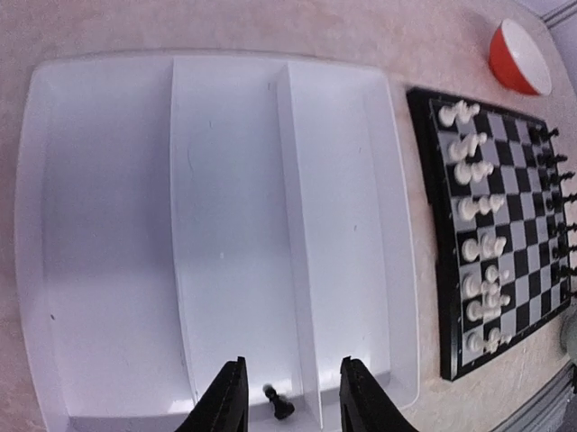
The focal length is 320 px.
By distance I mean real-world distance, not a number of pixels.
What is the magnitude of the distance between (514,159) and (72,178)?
43.6cm

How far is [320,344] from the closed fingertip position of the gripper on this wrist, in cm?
14.0

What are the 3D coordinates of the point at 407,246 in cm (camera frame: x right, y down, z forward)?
(8.6, 2.1, 22.1)

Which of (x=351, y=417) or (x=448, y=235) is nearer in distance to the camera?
(x=351, y=417)

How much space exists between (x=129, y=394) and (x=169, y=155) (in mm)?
171

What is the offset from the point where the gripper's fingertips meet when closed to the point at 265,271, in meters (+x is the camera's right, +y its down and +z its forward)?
(-0.018, -0.013, 0.124)

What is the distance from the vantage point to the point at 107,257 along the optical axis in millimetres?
187

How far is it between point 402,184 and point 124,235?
0.198m

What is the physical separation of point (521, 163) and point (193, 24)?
38.5cm

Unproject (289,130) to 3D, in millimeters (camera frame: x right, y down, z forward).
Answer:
(0, -64, 231)

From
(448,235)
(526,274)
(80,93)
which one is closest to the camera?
(80,93)

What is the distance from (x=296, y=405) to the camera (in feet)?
0.686

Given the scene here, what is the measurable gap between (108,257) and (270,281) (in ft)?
0.370

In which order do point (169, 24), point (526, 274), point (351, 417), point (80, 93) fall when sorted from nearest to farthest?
point (351, 417) → point (80, 93) → point (169, 24) → point (526, 274)

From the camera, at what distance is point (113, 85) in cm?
20.2

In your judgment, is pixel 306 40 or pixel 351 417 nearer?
pixel 351 417

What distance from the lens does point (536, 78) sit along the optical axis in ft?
1.079

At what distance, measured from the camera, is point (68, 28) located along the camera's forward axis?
0.193 metres

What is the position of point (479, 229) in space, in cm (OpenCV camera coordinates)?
(18.2, 1.3, 27.0)

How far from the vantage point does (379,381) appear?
0.775 feet

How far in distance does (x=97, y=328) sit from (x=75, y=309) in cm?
2.1

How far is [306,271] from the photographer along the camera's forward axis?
220mm

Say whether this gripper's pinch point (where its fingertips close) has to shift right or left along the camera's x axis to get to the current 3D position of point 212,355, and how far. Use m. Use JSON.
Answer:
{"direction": "left", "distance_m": 0.054}

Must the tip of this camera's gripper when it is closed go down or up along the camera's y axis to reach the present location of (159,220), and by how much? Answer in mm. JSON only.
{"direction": "up", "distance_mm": 48}

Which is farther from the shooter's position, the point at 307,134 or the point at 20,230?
the point at 307,134

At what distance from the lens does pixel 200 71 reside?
0.222 meters

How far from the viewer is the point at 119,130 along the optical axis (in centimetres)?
20.0
